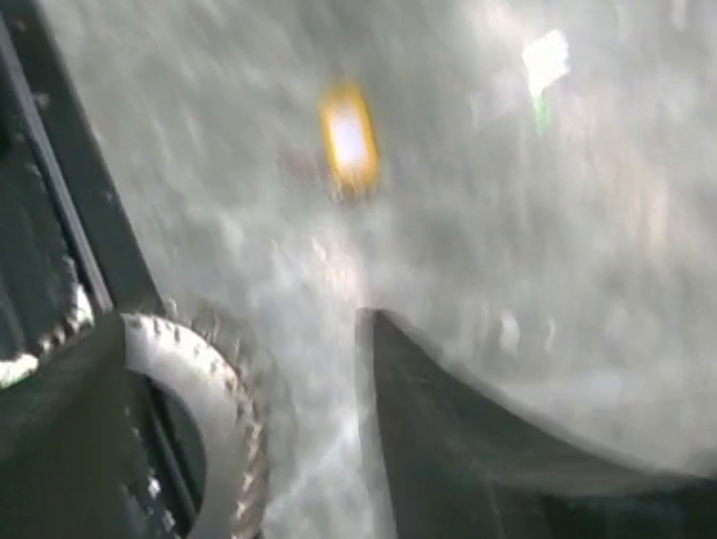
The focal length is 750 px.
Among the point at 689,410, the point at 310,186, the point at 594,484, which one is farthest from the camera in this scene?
the point at 310,186

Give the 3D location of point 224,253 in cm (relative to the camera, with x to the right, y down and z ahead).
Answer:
(-6.3, -0.8, 34.8)

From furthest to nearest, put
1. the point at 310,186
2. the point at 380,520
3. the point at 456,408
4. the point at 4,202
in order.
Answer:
the point at 4,202, the point at 310,186, the point at 380,520, the point at 456,408

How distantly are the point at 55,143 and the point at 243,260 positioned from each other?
0.474 ft

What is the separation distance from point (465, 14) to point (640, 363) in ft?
0.525

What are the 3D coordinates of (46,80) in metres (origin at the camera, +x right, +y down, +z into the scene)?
(-0.181, -0.109, 0.410)

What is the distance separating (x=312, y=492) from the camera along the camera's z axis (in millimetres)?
314

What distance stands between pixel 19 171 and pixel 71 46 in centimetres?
7.8

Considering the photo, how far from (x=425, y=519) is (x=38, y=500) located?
4.7 cm

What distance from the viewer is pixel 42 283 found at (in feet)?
1.249

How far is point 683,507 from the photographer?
1.65 inches

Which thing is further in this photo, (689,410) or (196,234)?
(196,234)

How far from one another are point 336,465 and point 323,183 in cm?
12.2

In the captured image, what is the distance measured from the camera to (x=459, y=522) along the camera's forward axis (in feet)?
0.249

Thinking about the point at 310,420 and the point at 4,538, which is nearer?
the point at 4,538

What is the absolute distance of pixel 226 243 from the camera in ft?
1.142

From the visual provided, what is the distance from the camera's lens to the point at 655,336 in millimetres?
280

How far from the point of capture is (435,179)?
31.8 cm

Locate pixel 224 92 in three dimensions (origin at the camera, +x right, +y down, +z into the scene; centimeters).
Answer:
(-6.7, -8.8, 36.3)

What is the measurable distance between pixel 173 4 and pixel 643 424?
298 mm

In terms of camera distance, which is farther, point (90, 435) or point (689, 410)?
point (689, 410)

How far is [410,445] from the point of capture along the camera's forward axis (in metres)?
0.101

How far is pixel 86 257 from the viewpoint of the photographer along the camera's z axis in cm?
37.9
